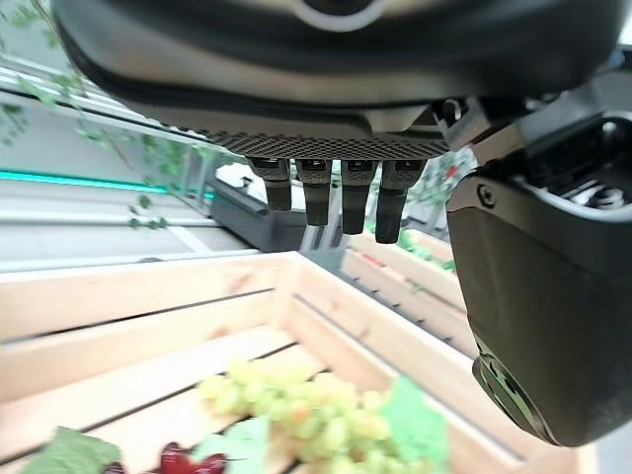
Operator: From this vantage point, how far off is pixel (318, 114)?
Robot: approximately 59mm
Operator: From this vantage point, how far off is pixel (58, 414)?
Robot: approximately 268mm
Operator: From this vantage point, how far off is pixel (261, 426)?
Robot: approximately 309mm
Operator: From this vantage point, how far off is pixel (230, 125)?
Robot: approximately 64mm
Operator: From this vantage point, how far off is pixel (211, 403)?
Robot: approximately 324mm
Operator: From this vantage point, how far off is pixel (199, 423)?
Robot: approximately 300mm
